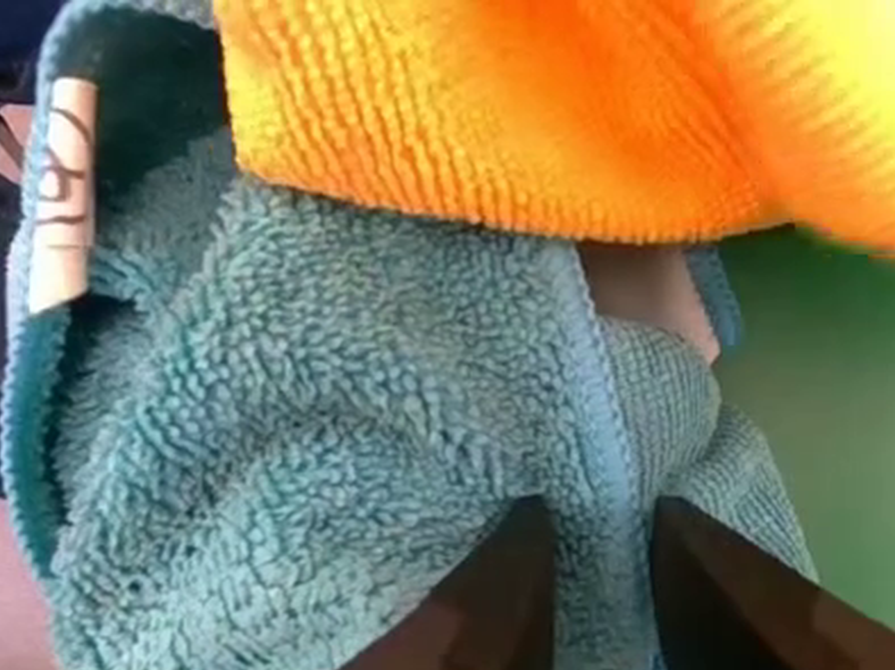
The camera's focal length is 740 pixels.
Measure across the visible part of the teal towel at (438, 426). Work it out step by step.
Physical span ≈ 12.3 cm
Edge pixels: (11, 307), (795, 526)
Apparent span = √((795 - 11)² + (526 - 307)²) = 814 px
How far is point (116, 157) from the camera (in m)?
0.10
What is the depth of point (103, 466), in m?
0.10
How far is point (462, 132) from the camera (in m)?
0.09
